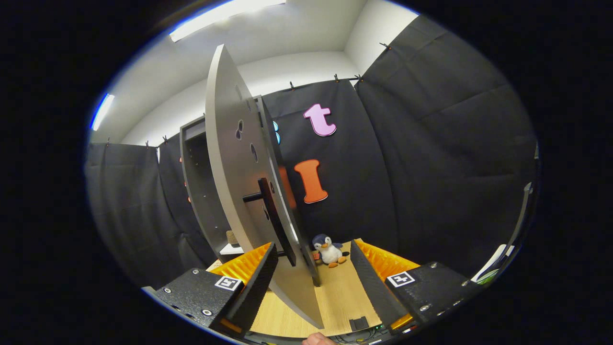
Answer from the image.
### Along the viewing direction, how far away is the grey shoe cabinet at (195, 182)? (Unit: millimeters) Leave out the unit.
497

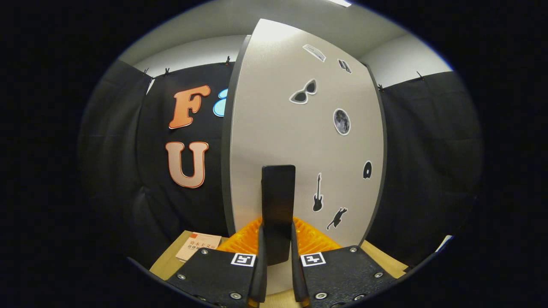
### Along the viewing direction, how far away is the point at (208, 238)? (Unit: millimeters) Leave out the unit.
473

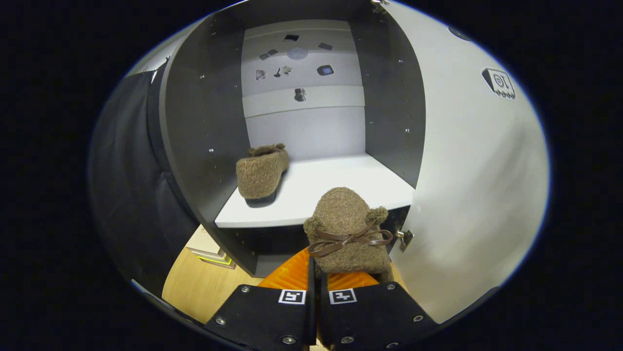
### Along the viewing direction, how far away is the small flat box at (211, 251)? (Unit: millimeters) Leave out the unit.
337

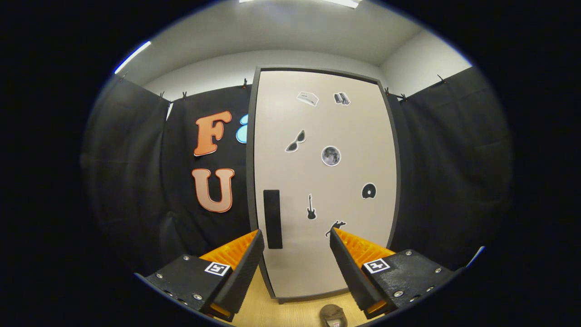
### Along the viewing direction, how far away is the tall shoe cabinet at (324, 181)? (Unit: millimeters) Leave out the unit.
302

